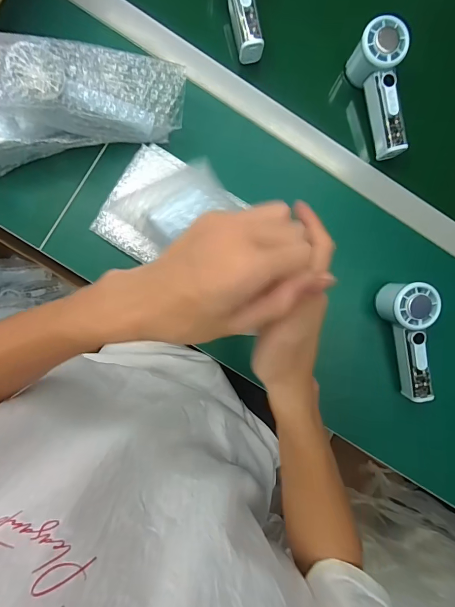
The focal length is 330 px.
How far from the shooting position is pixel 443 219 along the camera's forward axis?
18.13 inches

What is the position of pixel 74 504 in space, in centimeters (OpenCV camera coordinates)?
(-9.3, 12.2, 20.2)

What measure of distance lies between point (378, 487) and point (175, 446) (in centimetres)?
75.5

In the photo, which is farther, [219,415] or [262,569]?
[219,415]

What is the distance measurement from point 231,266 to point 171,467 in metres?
0.219

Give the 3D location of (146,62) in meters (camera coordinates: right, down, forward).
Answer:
(-0.089, -0.266, 0.365)

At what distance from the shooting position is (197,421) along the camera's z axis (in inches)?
16.19

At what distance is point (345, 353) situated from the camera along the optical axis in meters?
0.709

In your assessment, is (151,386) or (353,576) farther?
(151,386)

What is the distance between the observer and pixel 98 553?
0.624 ft

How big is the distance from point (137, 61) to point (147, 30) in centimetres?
12.7

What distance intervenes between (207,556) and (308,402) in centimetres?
13.2

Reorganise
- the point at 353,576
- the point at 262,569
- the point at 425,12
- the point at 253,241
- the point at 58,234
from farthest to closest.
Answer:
the point at 425,12 → the point at 58,234 → the point at 353,576 → the point at 262,569 → the point at 253,241

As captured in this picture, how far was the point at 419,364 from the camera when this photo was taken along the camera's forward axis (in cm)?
42.1

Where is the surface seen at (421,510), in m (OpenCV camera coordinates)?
(0.440, 0.468, 0.749)

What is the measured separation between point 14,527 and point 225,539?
14.2cm

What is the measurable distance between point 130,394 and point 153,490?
0.138 m

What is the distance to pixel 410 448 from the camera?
1.942 feet

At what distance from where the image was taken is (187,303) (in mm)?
205

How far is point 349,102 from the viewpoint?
47.8cm

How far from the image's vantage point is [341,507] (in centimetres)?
32.0

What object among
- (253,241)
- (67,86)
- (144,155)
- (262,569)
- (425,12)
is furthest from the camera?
(425,12)

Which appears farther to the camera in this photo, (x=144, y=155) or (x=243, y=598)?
(x=144, y=155)
